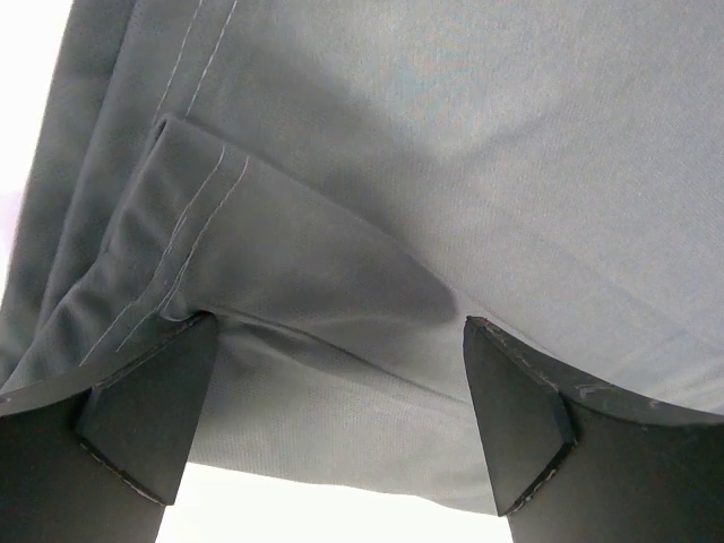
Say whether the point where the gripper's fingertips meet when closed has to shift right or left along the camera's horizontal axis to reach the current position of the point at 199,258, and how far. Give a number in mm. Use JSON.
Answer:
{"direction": "left", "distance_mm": 41}

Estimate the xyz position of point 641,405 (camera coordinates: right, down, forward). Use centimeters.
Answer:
(4.8, 2.2, 7.4)

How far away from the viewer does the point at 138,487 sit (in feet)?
0.323

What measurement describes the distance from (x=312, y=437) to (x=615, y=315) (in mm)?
153

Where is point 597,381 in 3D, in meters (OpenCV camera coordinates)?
(0.049, 0.021, 0.089)

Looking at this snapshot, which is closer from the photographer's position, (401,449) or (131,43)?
(131,43)

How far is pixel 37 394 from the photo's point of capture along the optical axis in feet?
0.266

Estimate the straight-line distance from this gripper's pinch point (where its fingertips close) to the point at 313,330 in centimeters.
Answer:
1.8

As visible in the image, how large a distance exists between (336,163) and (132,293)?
0.073 m

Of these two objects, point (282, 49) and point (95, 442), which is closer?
point (95, 442)

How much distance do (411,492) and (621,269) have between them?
174 mm

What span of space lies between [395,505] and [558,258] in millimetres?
184

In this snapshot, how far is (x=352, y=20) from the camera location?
0.110 m

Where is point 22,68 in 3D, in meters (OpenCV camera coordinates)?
(-0.076, -0.048, 0.101)

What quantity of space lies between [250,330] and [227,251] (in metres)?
0.034

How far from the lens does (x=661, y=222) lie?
17.3 centimetres

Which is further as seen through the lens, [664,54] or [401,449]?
[401,449]

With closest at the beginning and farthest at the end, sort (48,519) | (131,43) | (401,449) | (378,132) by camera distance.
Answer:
(48,519), (131,43), (378,132), (401,449)

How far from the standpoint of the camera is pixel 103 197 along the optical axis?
12.2 cm

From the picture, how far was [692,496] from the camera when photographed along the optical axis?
0.173ft

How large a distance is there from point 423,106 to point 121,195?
0.089 m

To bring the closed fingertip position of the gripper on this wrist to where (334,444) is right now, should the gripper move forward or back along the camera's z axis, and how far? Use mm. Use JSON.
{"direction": "forward", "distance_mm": 69}

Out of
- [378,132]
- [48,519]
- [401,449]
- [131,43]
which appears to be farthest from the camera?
[401,449]

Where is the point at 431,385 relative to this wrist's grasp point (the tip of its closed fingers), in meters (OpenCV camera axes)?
(0.042, 0.034, 0.056)

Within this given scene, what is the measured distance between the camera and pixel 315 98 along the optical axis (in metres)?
0.119

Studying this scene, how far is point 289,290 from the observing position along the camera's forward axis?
149mm

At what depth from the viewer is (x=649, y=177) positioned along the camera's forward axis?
159 mm
